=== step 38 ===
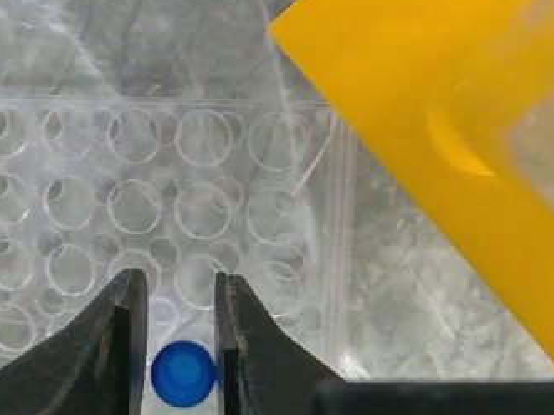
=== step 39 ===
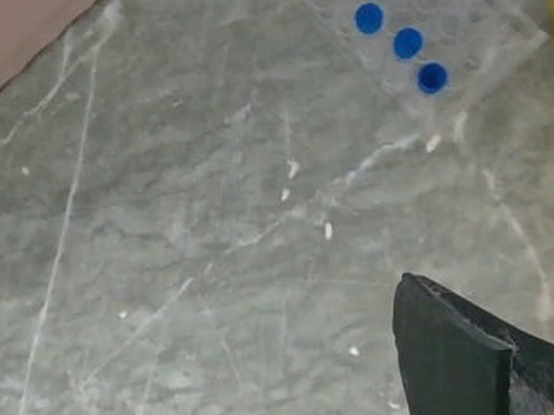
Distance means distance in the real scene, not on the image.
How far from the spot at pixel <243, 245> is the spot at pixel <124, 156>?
4 inches

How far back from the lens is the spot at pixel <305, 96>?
17 inches

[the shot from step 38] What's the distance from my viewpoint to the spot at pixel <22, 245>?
9 inches

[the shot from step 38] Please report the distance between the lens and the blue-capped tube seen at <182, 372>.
5 inches

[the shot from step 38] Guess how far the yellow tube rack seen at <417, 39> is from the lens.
5 inches

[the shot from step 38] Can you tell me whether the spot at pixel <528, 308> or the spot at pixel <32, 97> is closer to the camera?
the spot at pixel <528, 308>

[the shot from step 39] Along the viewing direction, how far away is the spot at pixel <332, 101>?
16 inches

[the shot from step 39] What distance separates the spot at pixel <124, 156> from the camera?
17 inches

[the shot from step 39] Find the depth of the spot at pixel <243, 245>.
16 inches

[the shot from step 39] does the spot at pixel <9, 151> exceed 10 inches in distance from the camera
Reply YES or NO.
YES

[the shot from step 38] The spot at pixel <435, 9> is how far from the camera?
5 inches

